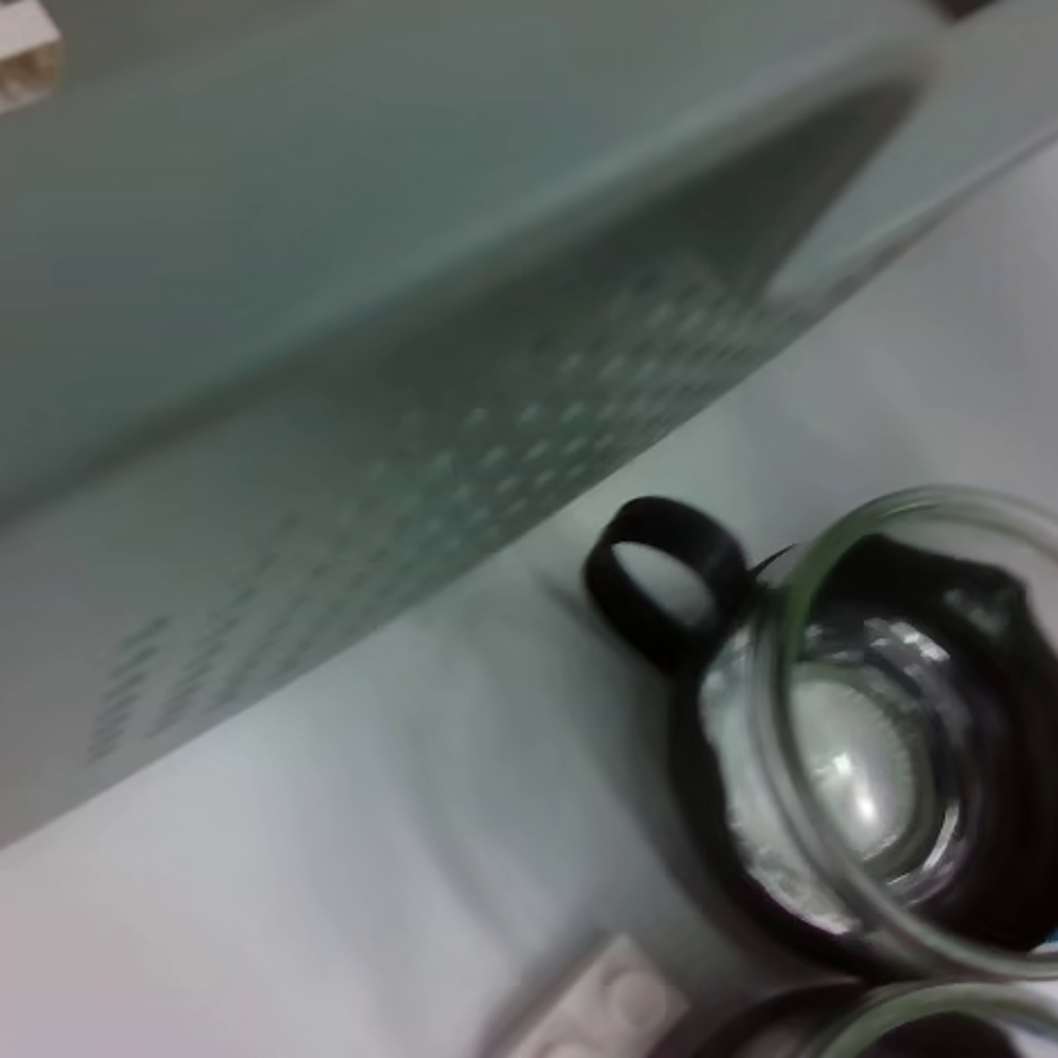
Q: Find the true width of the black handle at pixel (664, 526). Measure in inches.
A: The black handle at pixel (664, 526): about 1.0 in.
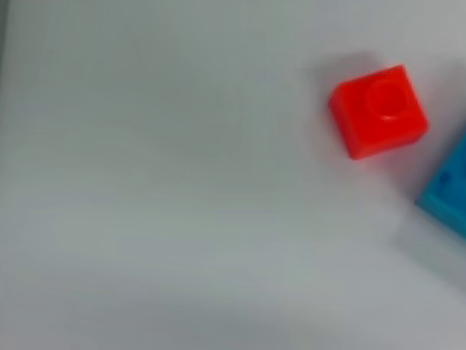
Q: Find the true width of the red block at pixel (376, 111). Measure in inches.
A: The red block at pixel (376, 111): about 0.7 in.
